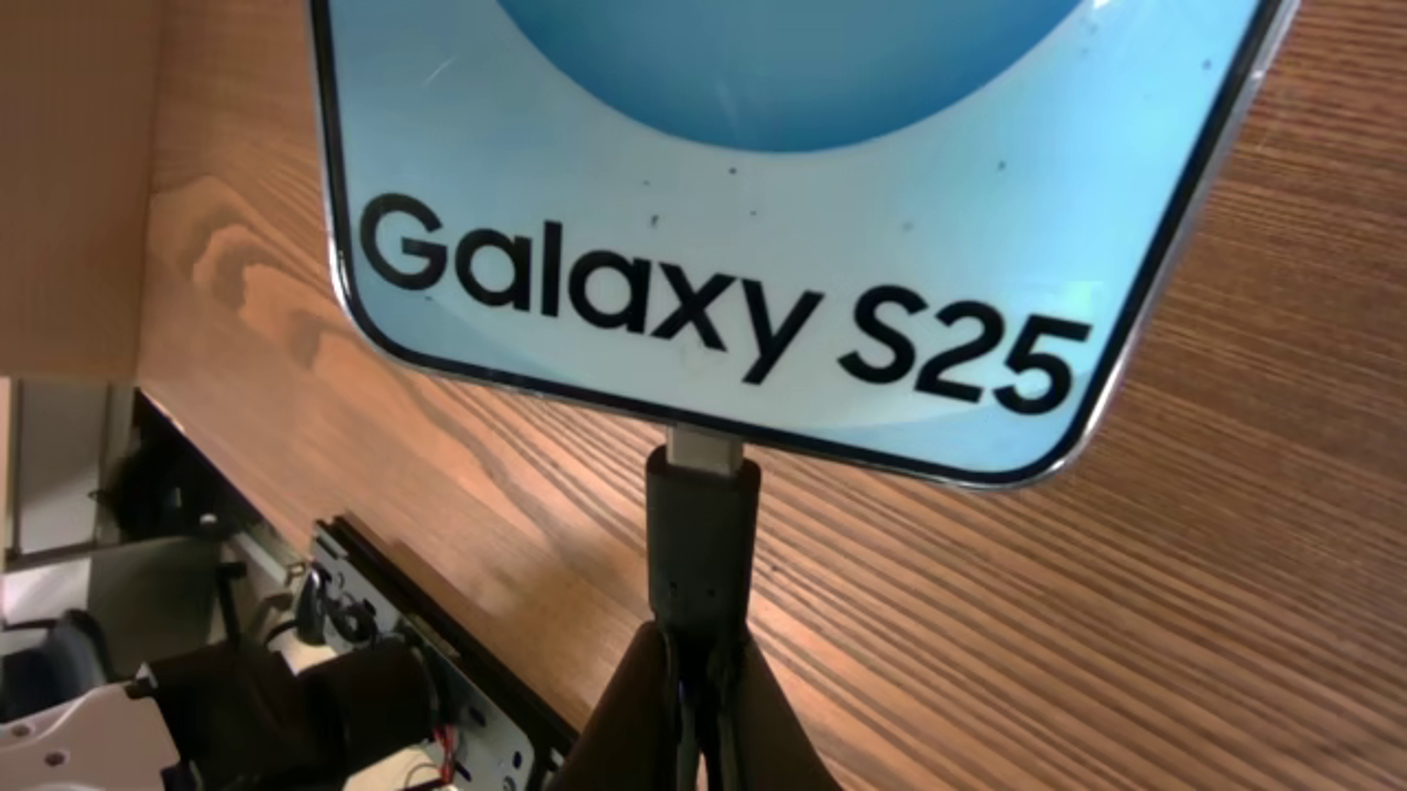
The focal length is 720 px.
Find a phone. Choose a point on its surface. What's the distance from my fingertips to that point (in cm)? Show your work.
Where the fingertips would meet: pixel (695, 655), depth ≈ 9.5 cm
Phone: pixel (788, 223), depth ≈ 5.6 cm
Ahead = object depth - fingertip depth = 5.6 - 9.5 = -3.9 cm
Right of the fingertips ≈ 0.7 cm
Down from the fingertips ≈ -4.8 cm
Distance = sqrt(ahead^2 + right^2 + down^2) = sqrt((-3.9)^2 + 0.7^2 + (-4.8)^2) = 6.2 cm
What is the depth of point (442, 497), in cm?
44.0
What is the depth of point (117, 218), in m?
0.683
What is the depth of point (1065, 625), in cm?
24.4
